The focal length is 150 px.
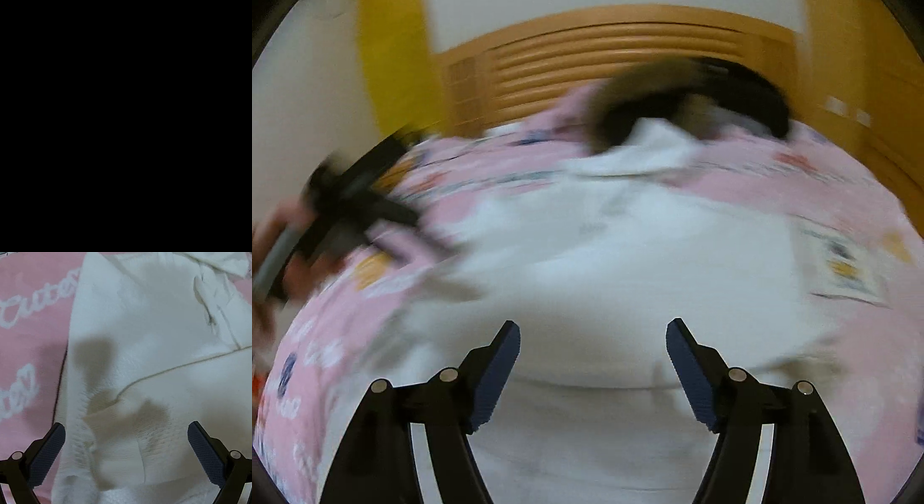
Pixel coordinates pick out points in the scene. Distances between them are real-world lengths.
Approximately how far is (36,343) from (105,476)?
0.606ft

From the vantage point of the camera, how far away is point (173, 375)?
18.6cm

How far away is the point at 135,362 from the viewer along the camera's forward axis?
181mm

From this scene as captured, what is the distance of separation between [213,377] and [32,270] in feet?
1.118

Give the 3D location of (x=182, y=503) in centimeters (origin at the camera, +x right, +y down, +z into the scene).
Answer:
(8.7, 19.5, 16.6)

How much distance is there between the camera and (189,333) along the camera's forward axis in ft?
0.660

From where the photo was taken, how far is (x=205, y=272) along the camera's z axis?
214 millimetres

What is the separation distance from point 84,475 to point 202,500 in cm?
20.2

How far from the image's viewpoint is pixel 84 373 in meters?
0.169

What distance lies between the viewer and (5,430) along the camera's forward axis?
14.4cm

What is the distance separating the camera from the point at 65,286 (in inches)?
7.04

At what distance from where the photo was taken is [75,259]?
187 mm

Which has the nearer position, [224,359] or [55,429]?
[55,429]

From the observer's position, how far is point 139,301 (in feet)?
0.626

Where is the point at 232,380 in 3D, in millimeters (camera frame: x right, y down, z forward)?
(174, 2, 208)

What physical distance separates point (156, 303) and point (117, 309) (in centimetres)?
5.7

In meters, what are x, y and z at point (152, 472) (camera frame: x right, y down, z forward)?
(0.034, 0.120, 0.166)

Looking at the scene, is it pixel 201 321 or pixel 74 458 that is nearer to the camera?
pixel 74 458

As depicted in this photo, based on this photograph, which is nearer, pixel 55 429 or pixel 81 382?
pixel 55 429

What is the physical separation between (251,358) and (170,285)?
0.686 ft
